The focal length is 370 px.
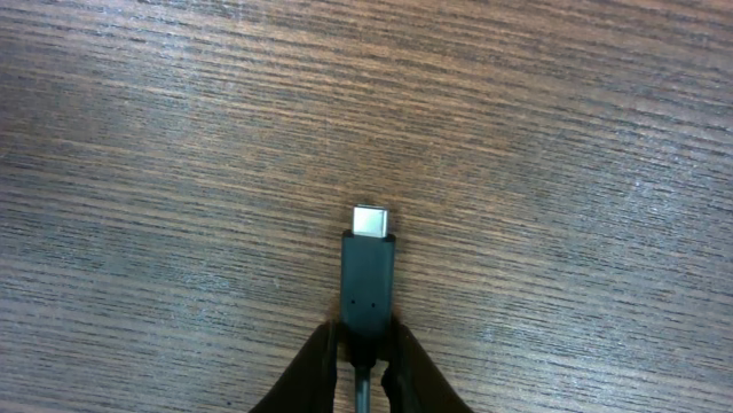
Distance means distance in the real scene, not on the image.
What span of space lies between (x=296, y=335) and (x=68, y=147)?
70mm

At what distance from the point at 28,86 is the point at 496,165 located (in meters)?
0.10

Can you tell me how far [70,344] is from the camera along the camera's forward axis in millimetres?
99

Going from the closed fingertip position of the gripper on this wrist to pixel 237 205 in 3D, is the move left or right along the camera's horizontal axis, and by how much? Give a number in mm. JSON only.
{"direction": "left", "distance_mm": 29}

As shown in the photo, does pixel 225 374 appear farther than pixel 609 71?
Yes

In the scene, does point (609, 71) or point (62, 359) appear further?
point (62, 359)

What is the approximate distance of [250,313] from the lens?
0.10 meters

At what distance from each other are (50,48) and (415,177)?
84mm

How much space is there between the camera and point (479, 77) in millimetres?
78

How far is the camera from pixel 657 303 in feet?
0.29

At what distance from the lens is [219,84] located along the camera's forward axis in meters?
0.08

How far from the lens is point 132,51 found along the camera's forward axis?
79mm

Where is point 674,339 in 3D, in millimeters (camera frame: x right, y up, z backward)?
(78, -33, -92)

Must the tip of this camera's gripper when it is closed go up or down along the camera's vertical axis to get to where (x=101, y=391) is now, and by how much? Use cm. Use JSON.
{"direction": "down", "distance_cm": 1.7}

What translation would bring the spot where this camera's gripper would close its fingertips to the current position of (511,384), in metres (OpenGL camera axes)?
(0.040, -0.013, -0.003)

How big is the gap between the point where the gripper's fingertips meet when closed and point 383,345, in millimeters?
6

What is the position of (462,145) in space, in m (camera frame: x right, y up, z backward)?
(0.022, 0.013, -0.082)

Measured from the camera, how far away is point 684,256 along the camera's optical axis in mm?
87

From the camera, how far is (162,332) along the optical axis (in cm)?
9.7

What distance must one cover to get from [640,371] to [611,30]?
8.4cm

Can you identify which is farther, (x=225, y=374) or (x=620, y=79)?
(x=225, y=374)

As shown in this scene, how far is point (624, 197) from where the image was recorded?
0.274 feet

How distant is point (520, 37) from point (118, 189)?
96 millimetres

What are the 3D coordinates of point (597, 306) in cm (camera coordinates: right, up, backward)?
(5.8, -2.5, -9.1)

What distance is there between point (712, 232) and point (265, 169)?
10.4 cm
